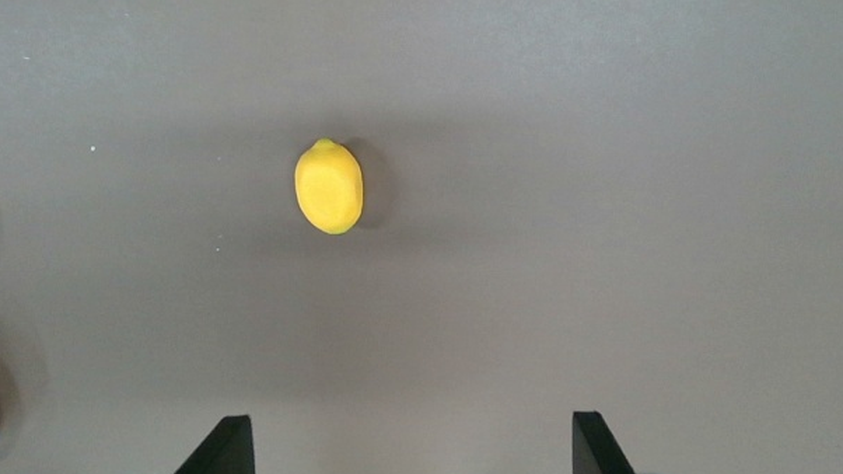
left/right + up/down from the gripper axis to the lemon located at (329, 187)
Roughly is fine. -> 4 in left, 2 in up
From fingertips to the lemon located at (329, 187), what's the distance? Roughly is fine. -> 14 in
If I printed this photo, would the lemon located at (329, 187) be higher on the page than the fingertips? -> yes
